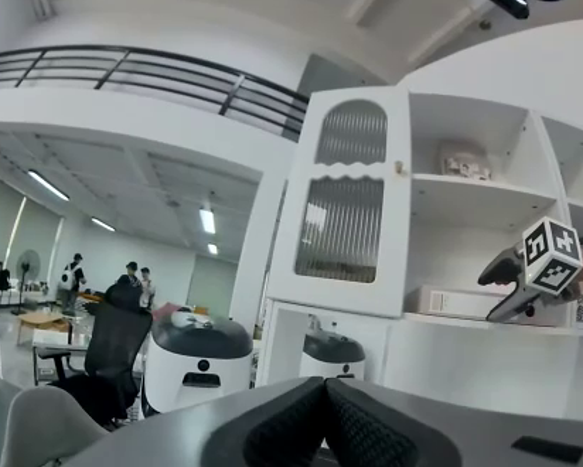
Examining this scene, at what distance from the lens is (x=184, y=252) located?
5.121 m

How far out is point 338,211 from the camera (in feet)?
1.570

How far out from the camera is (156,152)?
1.951 m

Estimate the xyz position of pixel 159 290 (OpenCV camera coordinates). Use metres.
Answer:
(-3.233, 1.269, 4.716)

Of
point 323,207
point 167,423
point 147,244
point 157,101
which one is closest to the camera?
point 167,423

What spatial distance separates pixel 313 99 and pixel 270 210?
1.384 m

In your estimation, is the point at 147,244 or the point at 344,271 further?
the point at 147,244

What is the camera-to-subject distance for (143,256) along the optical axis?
4.809 metres

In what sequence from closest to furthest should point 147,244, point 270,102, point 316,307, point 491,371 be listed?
point 316,307, point 491,371, point 270,102, point 147,244

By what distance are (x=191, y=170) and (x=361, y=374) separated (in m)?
2.892

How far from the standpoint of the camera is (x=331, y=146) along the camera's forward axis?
0.551 metres

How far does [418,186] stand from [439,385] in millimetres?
933

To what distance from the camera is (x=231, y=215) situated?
3423 mm

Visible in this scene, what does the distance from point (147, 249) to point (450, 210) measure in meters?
5.928

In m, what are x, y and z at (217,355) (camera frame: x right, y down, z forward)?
(-0.346, 0.529, 0.837)

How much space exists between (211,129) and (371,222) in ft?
6.615

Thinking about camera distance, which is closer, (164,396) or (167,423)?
(167,423)

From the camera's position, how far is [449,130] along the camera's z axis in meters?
0.592

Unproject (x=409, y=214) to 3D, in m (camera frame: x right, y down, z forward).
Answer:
(0.242, -0.046, 0.406)

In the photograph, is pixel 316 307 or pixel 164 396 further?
pixel 164 396

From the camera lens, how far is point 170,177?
2.950 meters

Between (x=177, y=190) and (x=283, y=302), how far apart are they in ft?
10.700

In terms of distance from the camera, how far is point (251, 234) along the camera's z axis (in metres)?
1.902
